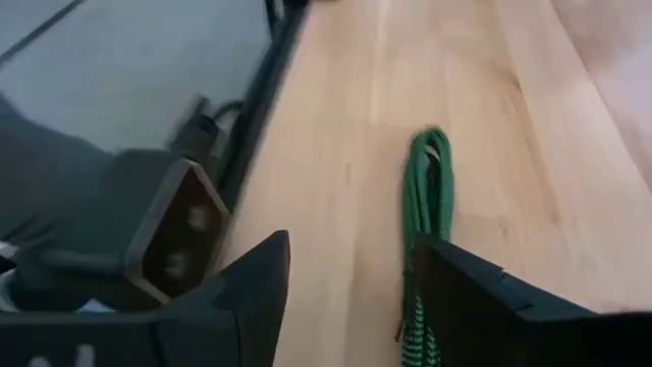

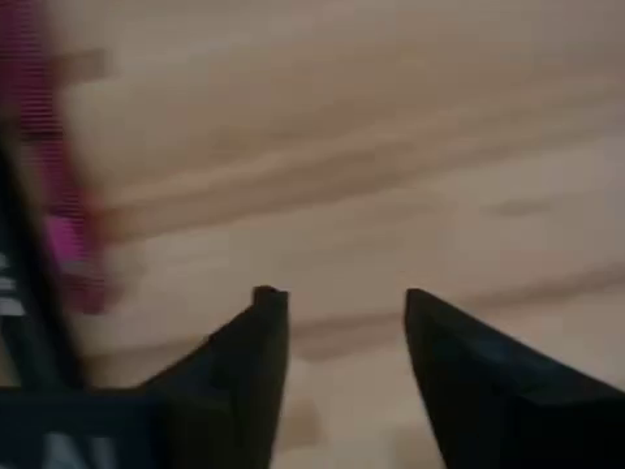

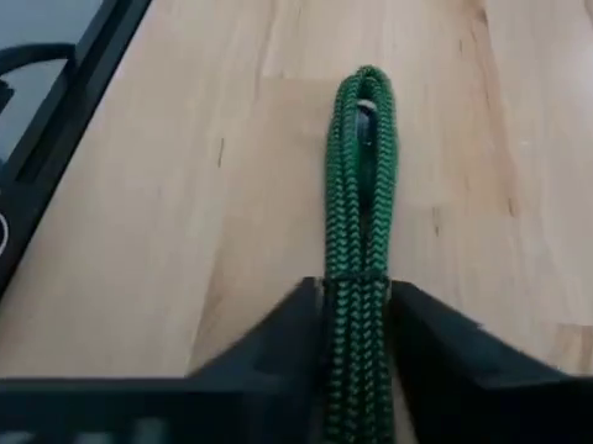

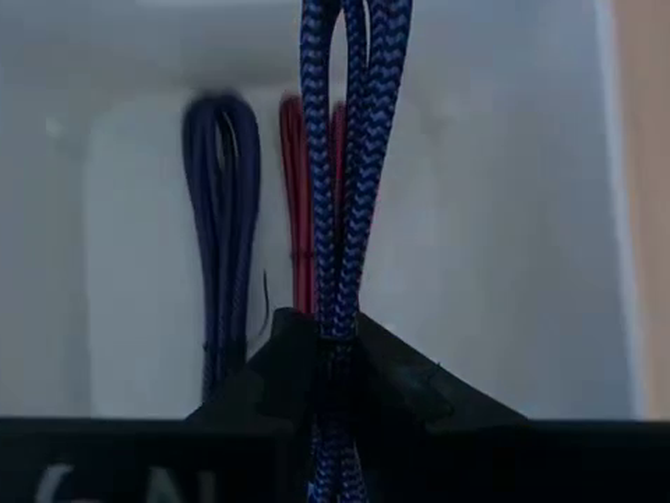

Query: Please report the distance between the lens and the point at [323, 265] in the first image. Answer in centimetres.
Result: It's roughly 15 cm from the lens.
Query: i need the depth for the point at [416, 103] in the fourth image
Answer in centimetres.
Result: Approximately 16 cm.
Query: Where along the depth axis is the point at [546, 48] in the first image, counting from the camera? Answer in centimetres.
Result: The camera is 25 cm from the point at [546, 48] in the first image.
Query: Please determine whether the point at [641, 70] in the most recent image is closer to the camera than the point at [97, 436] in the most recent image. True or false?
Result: false
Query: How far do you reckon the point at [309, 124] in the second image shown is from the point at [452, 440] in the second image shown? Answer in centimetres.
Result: Close to 14 cm.
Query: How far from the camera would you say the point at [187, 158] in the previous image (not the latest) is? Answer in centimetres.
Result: The camera is 14 cm from the point at [187, 158] in the previous image (not the latest).
